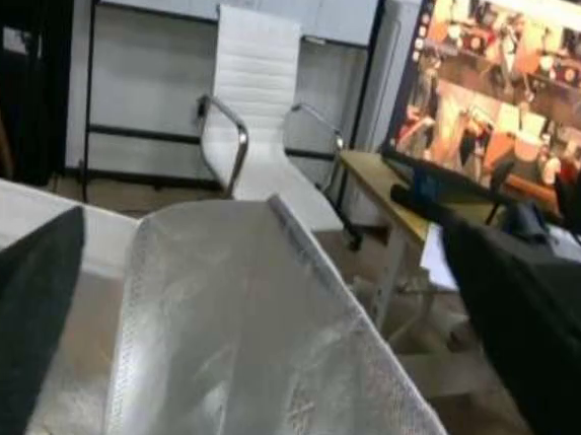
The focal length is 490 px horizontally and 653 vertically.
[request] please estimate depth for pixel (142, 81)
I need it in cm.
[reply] 243.7
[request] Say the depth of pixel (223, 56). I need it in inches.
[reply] 75.5
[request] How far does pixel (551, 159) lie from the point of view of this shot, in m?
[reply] 1.288
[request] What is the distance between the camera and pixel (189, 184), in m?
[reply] 2.735
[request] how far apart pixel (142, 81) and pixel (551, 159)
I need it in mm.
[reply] 1848
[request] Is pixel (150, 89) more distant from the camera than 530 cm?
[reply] No.
